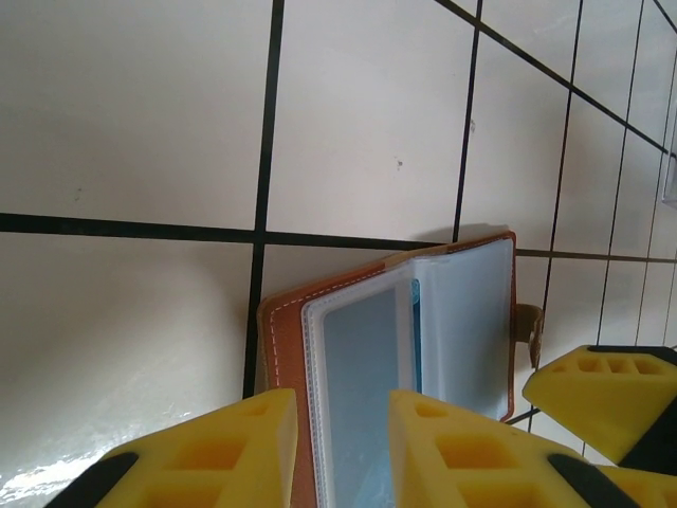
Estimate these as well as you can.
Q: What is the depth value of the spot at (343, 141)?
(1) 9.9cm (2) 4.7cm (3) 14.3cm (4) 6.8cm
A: 3
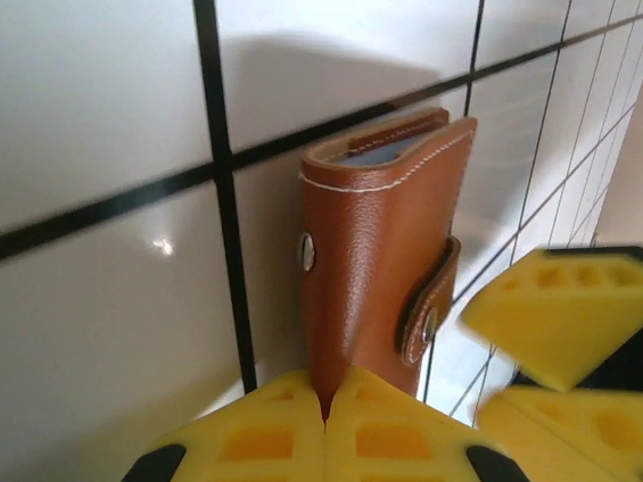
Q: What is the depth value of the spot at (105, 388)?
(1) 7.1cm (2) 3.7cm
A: 1
